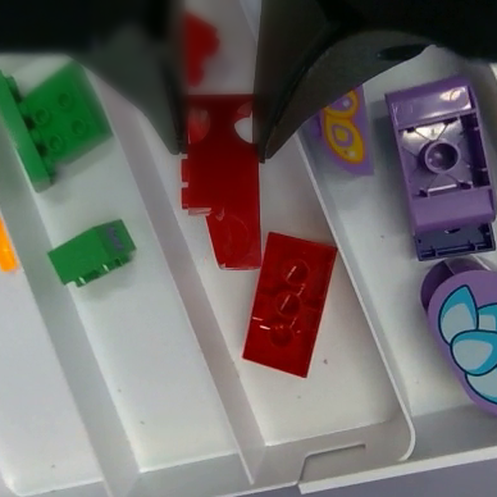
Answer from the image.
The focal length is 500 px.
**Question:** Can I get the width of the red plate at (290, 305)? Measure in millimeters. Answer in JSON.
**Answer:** {"value_mm": 31}

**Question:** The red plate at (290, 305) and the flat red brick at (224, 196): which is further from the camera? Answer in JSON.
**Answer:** {"value": "red plate"}

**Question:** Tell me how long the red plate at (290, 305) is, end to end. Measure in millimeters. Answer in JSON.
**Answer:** {"value_mm": 64}

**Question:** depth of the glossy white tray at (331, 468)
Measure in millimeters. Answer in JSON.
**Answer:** {"value_mm": 229}

